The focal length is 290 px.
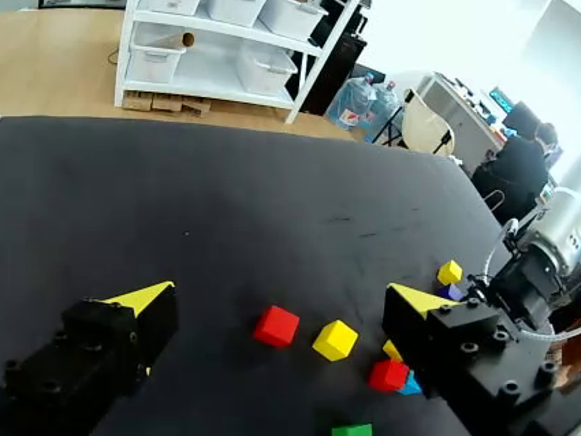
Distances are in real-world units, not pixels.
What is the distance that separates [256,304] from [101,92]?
5.705 ft

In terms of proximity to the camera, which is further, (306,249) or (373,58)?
(373,58)

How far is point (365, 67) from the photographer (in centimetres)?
224.3

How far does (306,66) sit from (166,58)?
3.094ft

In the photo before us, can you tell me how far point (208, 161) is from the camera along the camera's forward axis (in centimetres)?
37.9

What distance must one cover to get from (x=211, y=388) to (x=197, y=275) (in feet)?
0.386

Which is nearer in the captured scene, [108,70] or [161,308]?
[161,308]

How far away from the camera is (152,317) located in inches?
3.37

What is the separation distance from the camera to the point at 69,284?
0.208 metres

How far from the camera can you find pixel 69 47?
4.677 feet

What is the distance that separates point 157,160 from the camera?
0.340 meters

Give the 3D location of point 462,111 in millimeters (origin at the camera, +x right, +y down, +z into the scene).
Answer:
(2159, -1246, 2927)

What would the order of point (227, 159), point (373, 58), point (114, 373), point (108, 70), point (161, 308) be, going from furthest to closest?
point (373, 58) → point (108, 70) → point (227, 159) → point (161, 308) → point (114, 373)

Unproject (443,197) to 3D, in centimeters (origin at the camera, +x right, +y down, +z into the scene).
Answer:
(38.0, -4.1, 64.2)

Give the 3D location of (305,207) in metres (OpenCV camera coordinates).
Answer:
(0.021, -0.015, 0.410)

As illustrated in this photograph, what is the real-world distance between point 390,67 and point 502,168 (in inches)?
60.21

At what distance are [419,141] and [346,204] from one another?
4.767 feet

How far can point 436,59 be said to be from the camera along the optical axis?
2504 mm

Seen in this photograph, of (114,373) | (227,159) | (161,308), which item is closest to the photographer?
(114,373)

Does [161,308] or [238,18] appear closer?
[161,308]

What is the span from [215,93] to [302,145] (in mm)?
1251

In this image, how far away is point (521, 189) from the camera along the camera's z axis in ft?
5.224

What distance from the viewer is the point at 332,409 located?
0.834ft
